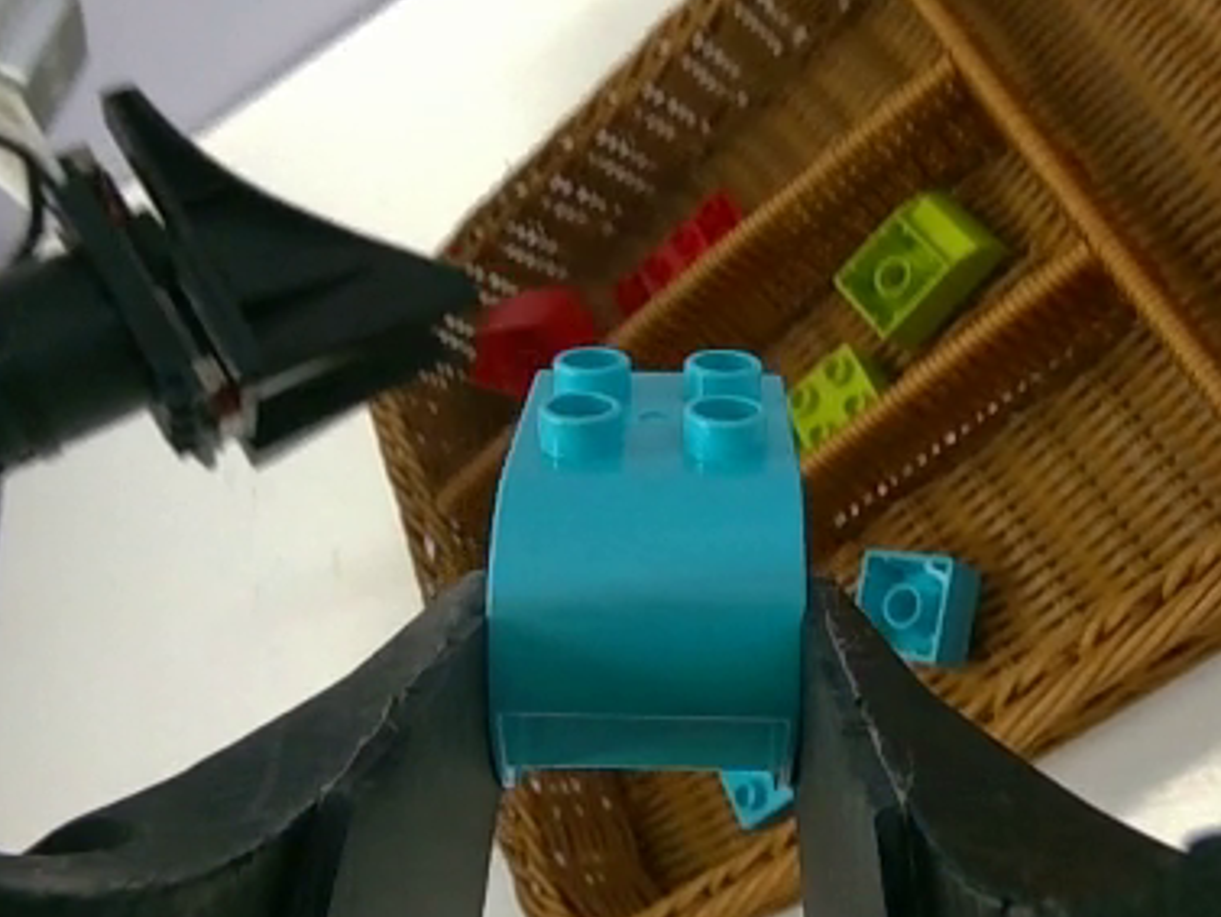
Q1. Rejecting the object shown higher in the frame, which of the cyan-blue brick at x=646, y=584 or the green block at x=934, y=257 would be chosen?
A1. the cyan-blue brick

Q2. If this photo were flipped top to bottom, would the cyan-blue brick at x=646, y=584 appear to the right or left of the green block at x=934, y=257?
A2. left

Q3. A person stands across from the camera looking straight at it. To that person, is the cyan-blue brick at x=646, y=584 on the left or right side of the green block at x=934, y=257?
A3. right

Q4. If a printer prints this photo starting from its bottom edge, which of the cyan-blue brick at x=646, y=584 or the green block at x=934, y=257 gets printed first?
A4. the cyan-blue brick

